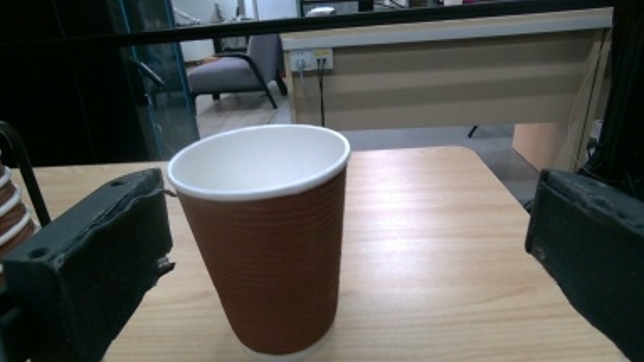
(1) For my lab report, what is the width of the cup at x=261, y=236 (millimetres)?
Solution: 71 mm.
(2) What's the z-distance of the cup at x=261, y=236 from the camera (millimetres)?
Solution: 153 mm.
(3) real length of the cup at x=261, y=236 (millimetres)?
Solution: 121 mm.
